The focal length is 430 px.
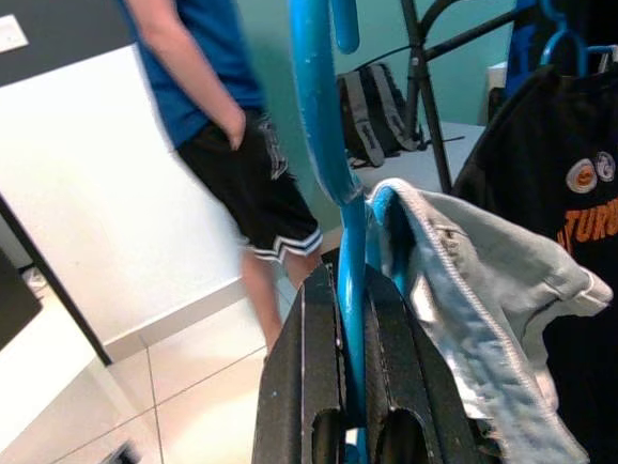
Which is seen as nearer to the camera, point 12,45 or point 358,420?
point 358,420

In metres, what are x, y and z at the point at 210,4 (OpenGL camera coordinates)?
(-0.209, 0.481, -0.893)

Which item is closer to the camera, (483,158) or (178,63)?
(483,158)

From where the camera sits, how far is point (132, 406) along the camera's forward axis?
1297 millimetres

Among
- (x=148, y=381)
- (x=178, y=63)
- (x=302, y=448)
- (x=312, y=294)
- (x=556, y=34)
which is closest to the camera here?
(x=302, y=448)

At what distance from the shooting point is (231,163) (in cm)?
94.2

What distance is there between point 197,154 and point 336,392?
0.946 metres

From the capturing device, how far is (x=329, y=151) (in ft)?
0.222

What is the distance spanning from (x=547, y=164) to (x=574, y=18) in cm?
12.8

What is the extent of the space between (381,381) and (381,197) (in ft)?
0.200

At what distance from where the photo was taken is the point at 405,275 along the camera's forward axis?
5.06 inches

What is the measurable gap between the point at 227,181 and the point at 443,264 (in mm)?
884

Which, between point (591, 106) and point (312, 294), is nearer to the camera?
point (312, 294)

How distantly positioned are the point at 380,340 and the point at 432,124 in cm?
57.4

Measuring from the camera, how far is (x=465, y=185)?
1.299 ft

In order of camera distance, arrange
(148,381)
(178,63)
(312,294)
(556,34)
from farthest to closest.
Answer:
(148,381)
(178,63)
(556,34)
(312,294)

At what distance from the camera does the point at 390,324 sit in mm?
78

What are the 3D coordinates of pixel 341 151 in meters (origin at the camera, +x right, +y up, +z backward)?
(0.005, 0.013, -0.069)

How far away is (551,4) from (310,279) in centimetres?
39.7

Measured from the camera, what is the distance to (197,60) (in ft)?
2.811

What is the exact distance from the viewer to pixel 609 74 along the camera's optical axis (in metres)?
0.376

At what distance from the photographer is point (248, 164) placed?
94.2cm

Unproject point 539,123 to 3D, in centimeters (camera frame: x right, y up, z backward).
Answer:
(20.9, 9.8, -38.7)
